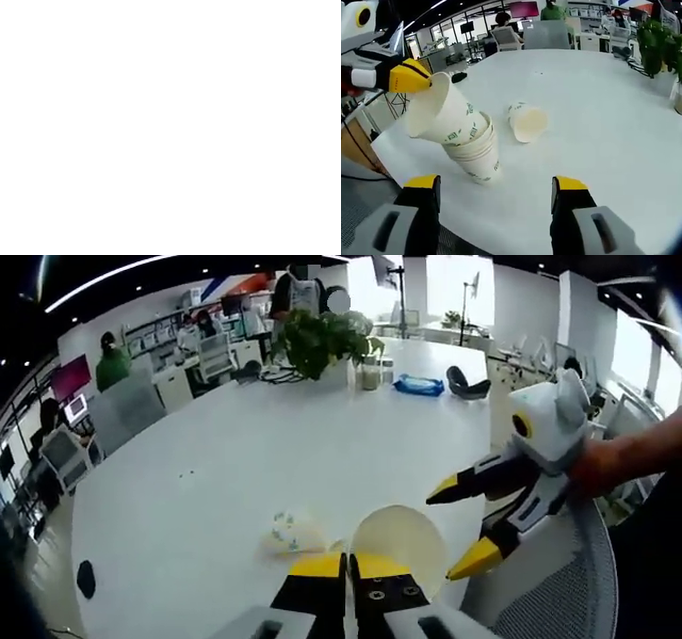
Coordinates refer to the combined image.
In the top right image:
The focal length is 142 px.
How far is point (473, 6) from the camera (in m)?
4.270
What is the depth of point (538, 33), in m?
1.193
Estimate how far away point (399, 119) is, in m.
0.505
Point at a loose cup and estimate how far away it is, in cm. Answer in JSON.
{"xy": [526, 122], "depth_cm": 26.6}
